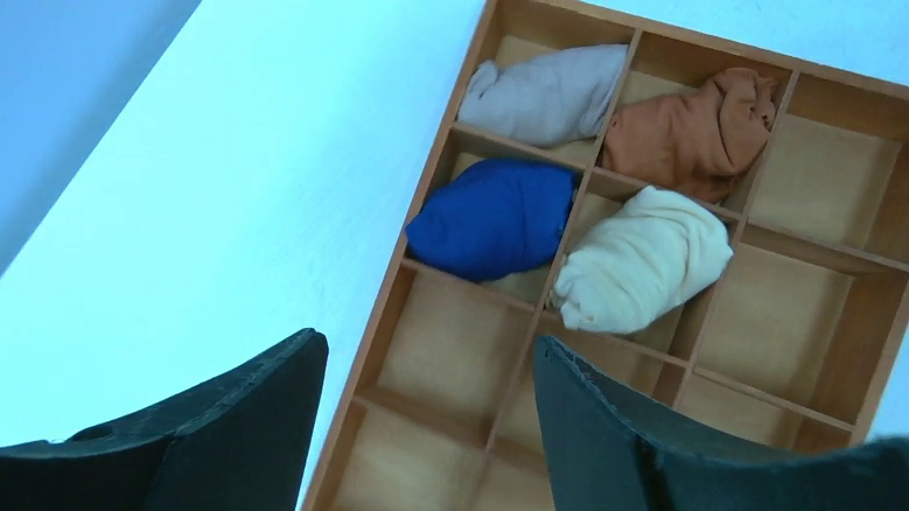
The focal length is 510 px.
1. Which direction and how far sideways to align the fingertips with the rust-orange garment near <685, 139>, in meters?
0.136 meters to the right
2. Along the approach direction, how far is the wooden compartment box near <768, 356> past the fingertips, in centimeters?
7.9 centimeters
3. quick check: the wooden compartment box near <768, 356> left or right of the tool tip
right
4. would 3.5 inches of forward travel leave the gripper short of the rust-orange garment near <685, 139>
yes
